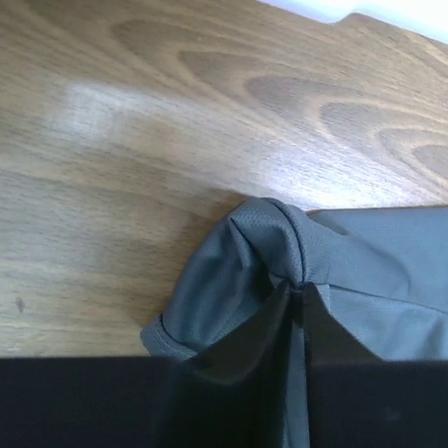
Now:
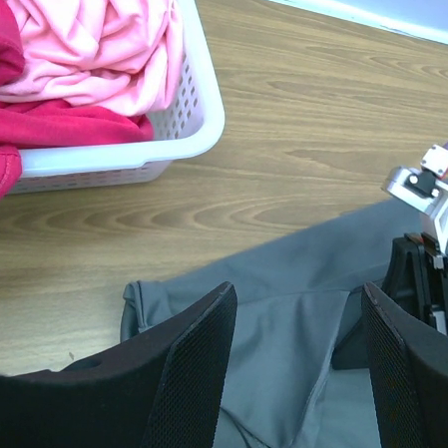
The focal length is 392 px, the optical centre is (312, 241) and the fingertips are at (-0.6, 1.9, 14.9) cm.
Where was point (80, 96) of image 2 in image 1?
out of view
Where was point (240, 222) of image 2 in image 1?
[390, 150]
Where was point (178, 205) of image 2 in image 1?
[303, 71]
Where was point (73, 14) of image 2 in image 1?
out of view
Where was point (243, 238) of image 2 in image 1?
[381, 183]
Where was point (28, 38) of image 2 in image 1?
out of view
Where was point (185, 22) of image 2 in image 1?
out of view
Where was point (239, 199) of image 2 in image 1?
[407, 105]
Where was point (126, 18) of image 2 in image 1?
out of view
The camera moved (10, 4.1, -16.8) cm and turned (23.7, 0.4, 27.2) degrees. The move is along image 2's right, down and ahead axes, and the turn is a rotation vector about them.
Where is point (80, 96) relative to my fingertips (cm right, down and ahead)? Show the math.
In image 1: out of view, so can't triangulate
Depth by eye ≈ 24.0 cm
Right of the camera ≈ -14.4 cm
Down from the camera ≈ -9.0 cm
Offset = (right, down, depth) − fingertips = (-14.4, -9.0, 24.0) − (-0.6, 1.9, 14.9) = (-13.8, -10.9, 9.1) cm
Between the fingers? no
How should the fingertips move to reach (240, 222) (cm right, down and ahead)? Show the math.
In image 1: (390, 150)
Lens distortion: small
With the camera's turn undone = (390, 150) rotated by (-23.7, -0.4, -27.2) degrees = (374, 284)
Disparity in x = 374 − 240 = 134 px
Pixels from centre = 374 − 312 = 62 px
Depth = (focal length × move right − pixels from centre × move ahead) / disparity = (392 × 10 − 62 × (-16.8)) / 134 = (3920 − (-1041.6)) / 134 = 4961.6 / 134 = 37.0 cm
Right of the camera = (x − centre x) × depth / focal length = (240 − 312) × 37.0 / 392 = -6.8 cm
Down from the camera = (y − centre y) × depth / focal length = (222 − 241) × 37.0 / 392 = -1.8 cm
Offset = (right, down, depth) − fingertips = (-6.8, -1.8, 37.0) − (-0.6, 1.9, 14.9) = (-6.2, -3.7, 22.1) cm
Between the fingers? no
